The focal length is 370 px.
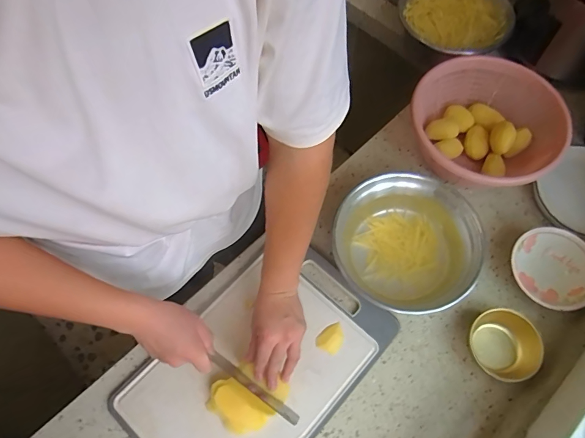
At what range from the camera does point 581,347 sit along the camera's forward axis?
0.565 m

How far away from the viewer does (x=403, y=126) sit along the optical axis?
2.674 feet

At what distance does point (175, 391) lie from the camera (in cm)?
60.1

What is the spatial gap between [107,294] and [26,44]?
0.351 metres

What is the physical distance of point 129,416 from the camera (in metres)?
0.590

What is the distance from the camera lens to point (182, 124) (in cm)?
30.6

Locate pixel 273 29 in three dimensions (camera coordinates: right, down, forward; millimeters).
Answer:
(-12, -136, 285)

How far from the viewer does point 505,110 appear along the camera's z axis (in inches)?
30.84

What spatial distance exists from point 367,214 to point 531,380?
0.395 metres

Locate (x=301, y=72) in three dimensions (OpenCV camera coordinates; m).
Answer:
(0.009, -0.126, 0.339)

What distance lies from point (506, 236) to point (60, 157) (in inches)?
28.56

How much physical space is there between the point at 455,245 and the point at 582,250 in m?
0.226

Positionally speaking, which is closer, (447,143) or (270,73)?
(270,73)

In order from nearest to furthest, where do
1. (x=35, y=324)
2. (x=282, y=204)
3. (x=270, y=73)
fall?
(x=270, y=73) < (x=282, y=204) < (x=35, y=324)

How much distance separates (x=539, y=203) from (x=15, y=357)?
1565 millimetres

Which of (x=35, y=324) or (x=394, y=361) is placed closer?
(x=394, y=361)

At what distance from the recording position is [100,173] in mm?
289

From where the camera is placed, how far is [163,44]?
24.8cm

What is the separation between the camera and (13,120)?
0.227 meters

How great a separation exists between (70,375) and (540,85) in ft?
5.214

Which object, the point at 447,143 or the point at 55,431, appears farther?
the point at 447,143

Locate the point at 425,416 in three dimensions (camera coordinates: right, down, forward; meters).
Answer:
(0.218, 0.324, 0.574)

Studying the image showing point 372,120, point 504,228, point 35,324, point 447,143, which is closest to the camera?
point 504,228
